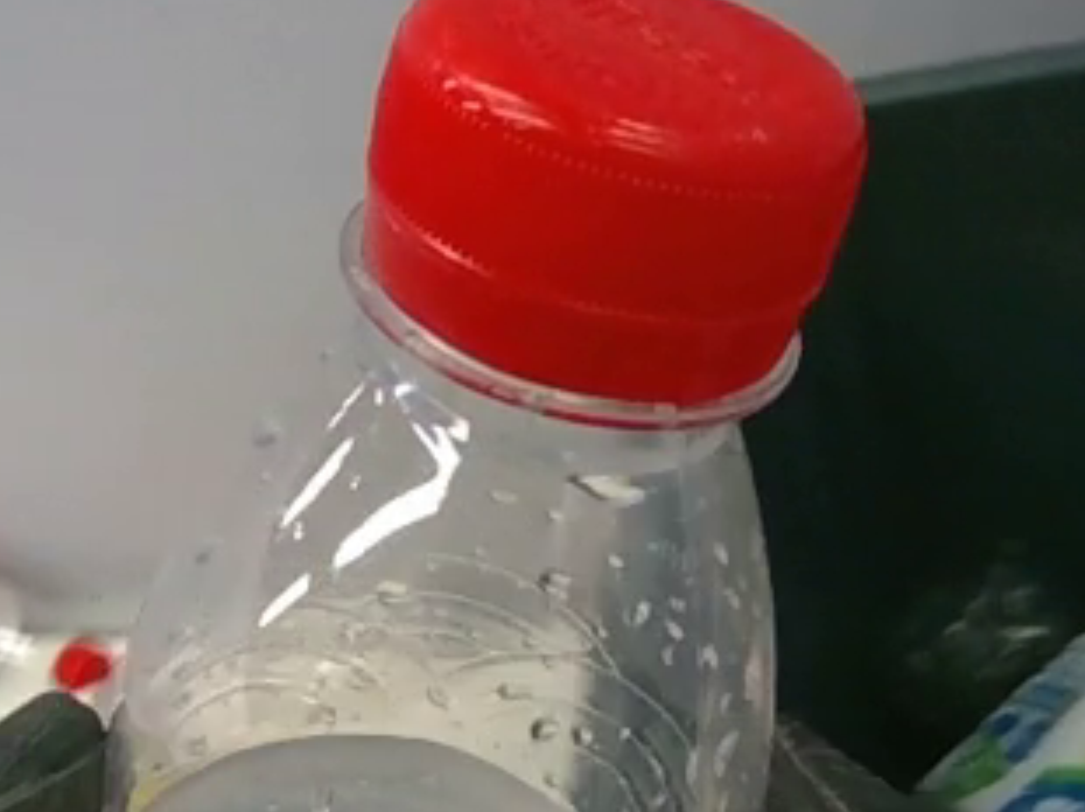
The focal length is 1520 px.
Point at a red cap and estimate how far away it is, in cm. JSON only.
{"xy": [617, 127], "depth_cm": 9.3}
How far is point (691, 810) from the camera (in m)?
0.120
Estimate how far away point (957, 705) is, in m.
0.468
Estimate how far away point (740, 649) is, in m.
0.121
